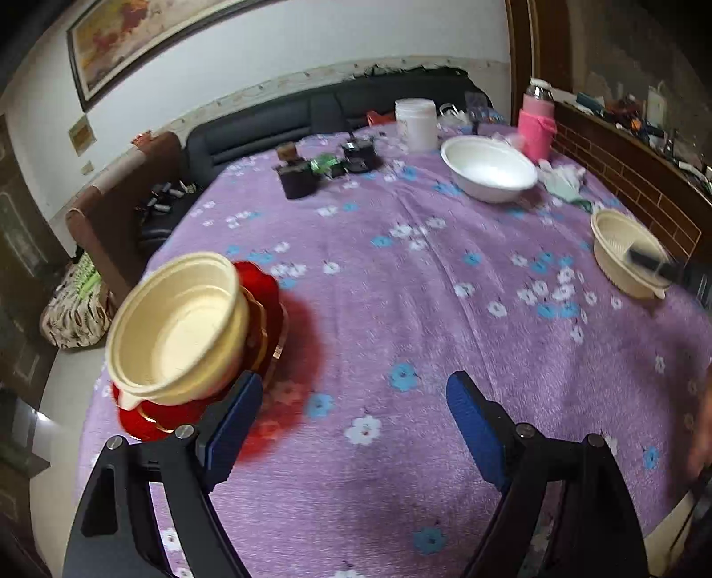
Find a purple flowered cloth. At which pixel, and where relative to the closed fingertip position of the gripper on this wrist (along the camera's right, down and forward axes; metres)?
[423, 311], offset (0.062, -0.024, 0.112)

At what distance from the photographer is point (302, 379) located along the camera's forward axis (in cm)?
21.5

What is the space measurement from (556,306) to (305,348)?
24.7cm

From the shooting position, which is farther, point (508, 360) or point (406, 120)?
point (406, 120)

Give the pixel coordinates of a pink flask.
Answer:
(536,129)

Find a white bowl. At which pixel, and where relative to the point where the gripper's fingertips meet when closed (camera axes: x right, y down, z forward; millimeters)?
(489, 169), offset (219, -247, 238)

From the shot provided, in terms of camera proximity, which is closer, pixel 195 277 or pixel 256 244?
pixel 195 277

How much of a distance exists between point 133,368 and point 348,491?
197 mm

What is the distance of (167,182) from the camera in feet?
4.136

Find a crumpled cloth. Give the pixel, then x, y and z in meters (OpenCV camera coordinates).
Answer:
(565,182), at (0.362, -0.201, 0.332)

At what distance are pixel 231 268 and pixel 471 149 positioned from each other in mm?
398

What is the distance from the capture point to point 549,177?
1.147 ft

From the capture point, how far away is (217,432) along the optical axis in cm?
7.1

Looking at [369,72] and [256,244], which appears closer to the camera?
[256,244]

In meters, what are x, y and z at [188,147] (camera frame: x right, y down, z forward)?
(-0.992, -0.912, 1.225)

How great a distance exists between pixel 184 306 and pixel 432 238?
0.282 meters

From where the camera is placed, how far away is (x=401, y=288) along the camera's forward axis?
0.265 metres

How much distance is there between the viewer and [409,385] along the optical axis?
20.0cm

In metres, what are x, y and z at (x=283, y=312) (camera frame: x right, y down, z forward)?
(-0.056, 0.010, 0.208)

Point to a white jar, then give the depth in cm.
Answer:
(416, 122), 43.7 cm

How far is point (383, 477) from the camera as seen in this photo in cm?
15.5

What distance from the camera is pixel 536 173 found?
300 mm

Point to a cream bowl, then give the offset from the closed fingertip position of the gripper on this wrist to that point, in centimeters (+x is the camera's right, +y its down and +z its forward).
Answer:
(177, 324), offset (-17.3, -1.1, 9.6)
